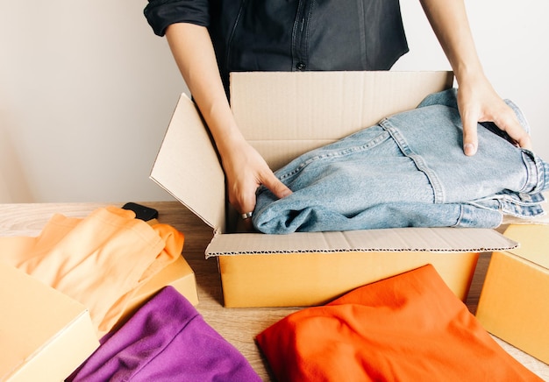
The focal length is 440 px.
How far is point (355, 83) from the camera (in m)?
0.762
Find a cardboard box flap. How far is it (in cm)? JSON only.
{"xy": [361, 243], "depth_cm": 53.6}
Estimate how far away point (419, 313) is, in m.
0.519
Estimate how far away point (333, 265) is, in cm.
55.3
